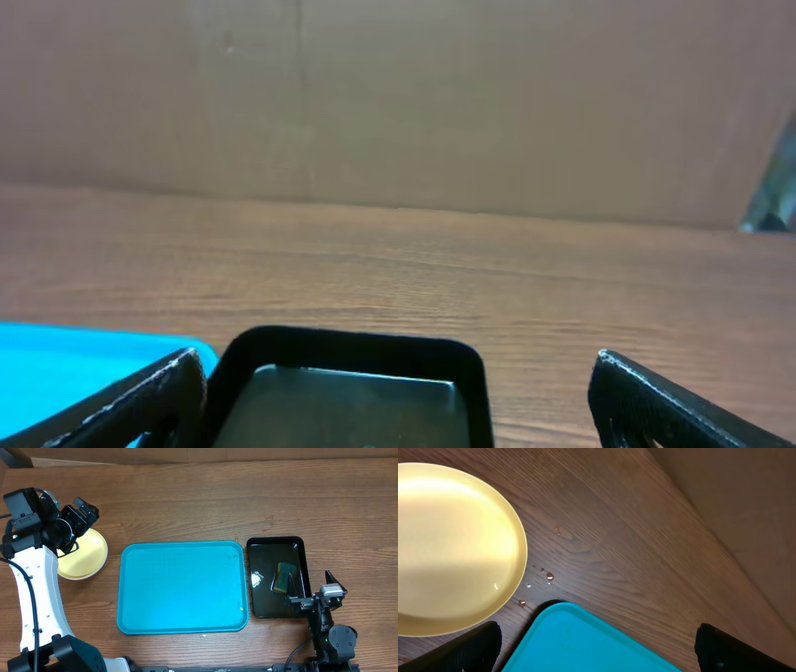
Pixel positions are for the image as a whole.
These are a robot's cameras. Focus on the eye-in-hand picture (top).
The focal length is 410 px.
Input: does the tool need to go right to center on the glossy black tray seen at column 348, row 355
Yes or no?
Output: no
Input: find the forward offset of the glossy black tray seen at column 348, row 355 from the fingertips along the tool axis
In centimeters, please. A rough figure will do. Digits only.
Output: 17
